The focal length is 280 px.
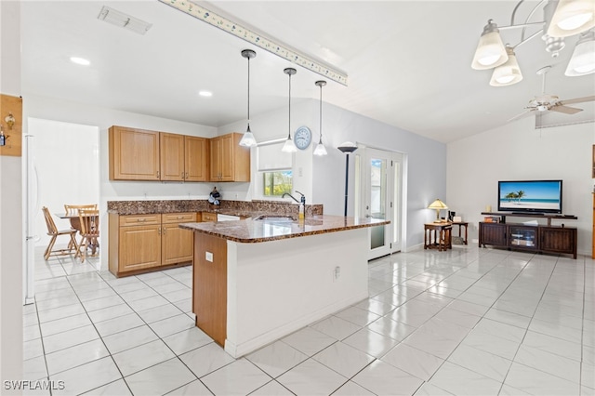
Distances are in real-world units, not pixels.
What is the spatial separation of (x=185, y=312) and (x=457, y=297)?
3.18 m

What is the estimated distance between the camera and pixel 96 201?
6.70 meters

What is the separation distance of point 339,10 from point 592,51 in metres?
1.73

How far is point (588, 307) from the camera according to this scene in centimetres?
317

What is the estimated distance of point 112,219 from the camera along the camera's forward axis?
4371mm

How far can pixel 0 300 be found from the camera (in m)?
1.05

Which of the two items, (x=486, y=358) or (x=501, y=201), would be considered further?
(x=501, y=201)

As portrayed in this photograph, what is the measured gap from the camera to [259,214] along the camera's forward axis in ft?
14.8

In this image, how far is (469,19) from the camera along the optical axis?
106 inches

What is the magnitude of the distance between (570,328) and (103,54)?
5191mm

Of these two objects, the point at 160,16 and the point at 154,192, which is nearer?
the point at 160,16

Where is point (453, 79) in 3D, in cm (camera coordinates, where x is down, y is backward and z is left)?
(-164, -392, -216)

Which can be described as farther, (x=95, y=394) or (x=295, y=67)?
(x=295, y=67)

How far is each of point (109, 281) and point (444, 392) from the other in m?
4.21

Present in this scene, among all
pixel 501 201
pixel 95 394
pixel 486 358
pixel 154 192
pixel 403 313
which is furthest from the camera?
pixel 501 201

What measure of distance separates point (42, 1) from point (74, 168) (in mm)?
5607

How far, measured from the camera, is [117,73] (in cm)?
320

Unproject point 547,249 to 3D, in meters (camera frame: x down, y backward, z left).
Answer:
(1.05, -5.76, -5.10)

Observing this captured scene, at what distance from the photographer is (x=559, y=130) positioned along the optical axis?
606 cm

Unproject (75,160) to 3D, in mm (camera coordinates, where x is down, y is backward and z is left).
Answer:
(-872, -6535, 5134)

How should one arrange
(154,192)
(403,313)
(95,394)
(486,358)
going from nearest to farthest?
(95,394) → (486,358) → (403,313) → (154,192)

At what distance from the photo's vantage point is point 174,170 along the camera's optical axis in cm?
497

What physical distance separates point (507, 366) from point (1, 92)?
329 cm
